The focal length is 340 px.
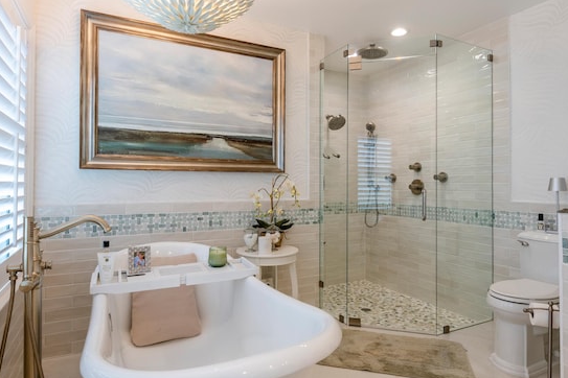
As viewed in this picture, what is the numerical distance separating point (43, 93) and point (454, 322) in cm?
359

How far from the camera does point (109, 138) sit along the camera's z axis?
242 cm

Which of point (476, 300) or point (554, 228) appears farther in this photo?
point (476, 300)

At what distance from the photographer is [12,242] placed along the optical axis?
1.76 metres

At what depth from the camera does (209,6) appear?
158 centimetres

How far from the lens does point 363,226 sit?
347 centimetres

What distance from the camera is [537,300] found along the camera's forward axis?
1979 millimetres

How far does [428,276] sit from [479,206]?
0.80 meters

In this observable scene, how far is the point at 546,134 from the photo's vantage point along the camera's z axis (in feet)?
8.41

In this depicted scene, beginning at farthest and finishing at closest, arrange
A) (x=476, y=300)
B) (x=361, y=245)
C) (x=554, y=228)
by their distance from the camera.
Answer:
1. (x=361, y=245)
2. (x=476, y=300)
3. (x=554, y=228)

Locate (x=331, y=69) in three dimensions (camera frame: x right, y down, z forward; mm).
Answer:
(451, -1135, 3218)

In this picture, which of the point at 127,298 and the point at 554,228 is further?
the point at 554,228

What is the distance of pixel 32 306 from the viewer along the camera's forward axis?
1.33 meters

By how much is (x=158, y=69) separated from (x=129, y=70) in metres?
0.20

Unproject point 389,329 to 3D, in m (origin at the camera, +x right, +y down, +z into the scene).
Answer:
(0.88, 1.17, 2.75)

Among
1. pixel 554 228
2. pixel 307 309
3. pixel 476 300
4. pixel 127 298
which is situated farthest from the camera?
pixel 476 300

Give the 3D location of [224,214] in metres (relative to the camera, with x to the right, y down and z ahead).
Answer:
(-0.49, 0.21, 2.80)

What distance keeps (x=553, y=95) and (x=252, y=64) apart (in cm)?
238

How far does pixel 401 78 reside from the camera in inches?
131

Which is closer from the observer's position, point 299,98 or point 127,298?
point 127,298

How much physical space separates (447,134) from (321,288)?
1.85 metres

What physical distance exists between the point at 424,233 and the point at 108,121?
9.46 ft

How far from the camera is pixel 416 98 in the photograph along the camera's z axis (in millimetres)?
3268
